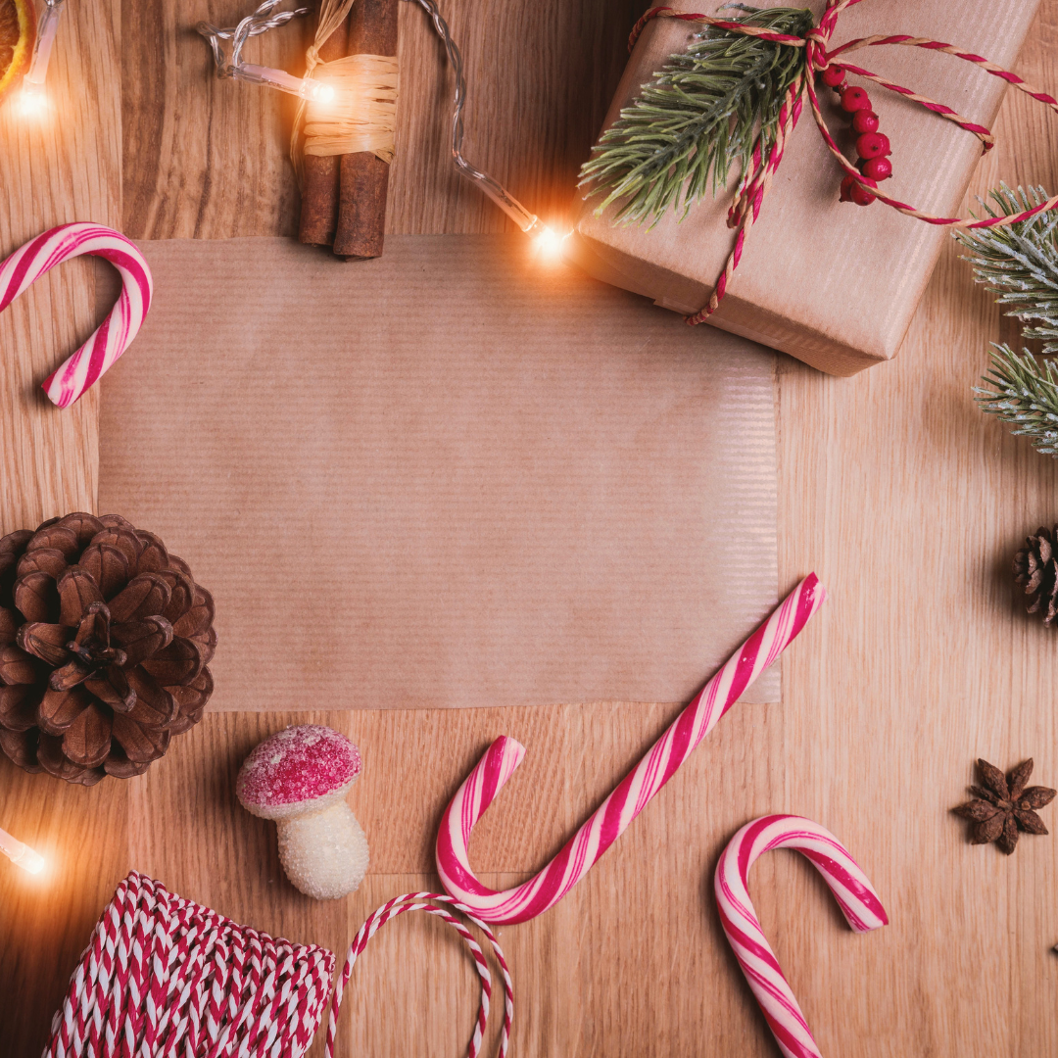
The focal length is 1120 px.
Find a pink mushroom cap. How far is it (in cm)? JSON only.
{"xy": [298, 771], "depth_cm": 28.4}
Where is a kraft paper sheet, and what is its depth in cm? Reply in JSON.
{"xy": [442, 474], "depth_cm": 31.1}
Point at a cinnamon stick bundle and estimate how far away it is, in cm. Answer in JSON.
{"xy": [322, 169], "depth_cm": 30.3}
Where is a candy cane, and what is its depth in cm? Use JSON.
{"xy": [621, 795], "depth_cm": 30.5}
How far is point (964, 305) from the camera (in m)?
0.31
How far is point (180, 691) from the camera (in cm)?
27.8
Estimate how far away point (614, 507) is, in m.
0.31
